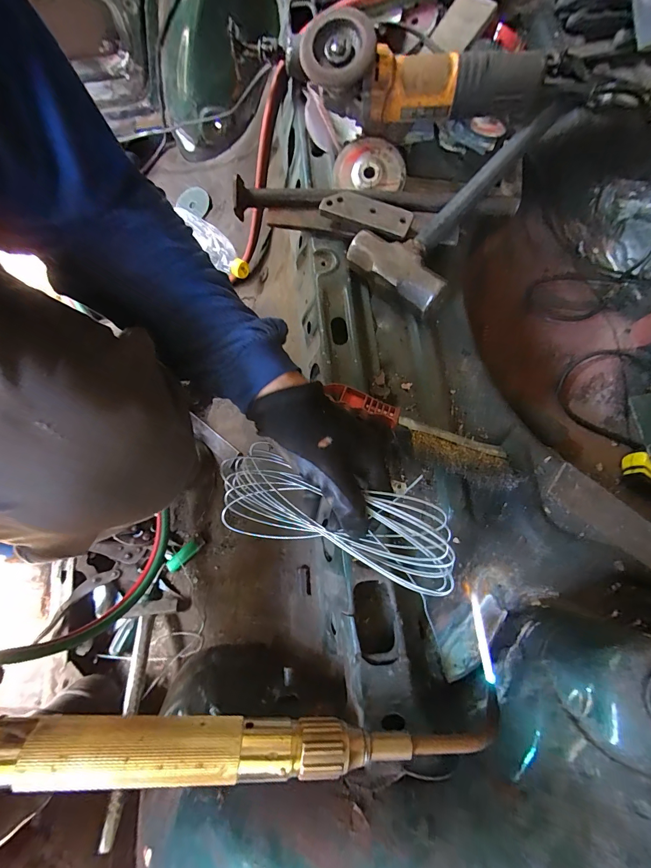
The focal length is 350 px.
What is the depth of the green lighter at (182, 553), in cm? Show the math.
Opposite edges: (166, 570), (202, 539)
Physical span across the view ≈ 8.4 cm
Span in the image = √((202 − 166)² + (570 − 539)²) = 48 px
Distance = focal length × physical span / span in the image = 350 × 8.4 / 48 = 61.2 cm
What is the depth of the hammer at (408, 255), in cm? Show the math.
Opposite edges: (565, 98), (414, 310)
Physical span across the view ≈ 32.0 cm
Span in the image = √((565 − 414)² + (310 − 98)²) = 260 px
Distance = focal length × physical span / span in the image = 350 × 32.0 / 260 = 43.1 cm
